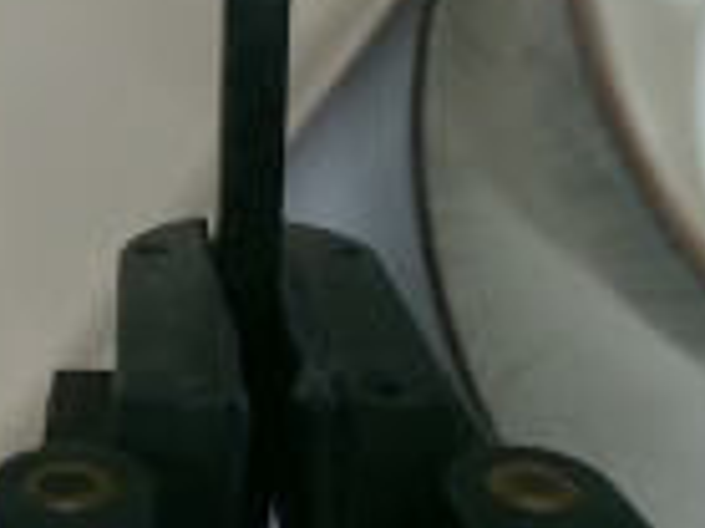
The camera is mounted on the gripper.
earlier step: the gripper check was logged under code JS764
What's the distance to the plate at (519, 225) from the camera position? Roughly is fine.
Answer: It's about 16cm away.
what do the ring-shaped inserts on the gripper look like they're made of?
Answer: brass-coloured metal
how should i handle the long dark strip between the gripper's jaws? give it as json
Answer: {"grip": "steady and centred", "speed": "slow", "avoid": "twisting or knocking it against the round thing nearby"}
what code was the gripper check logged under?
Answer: the gripper check was logged under JS764.
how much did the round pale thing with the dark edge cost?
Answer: can't tell from the photo
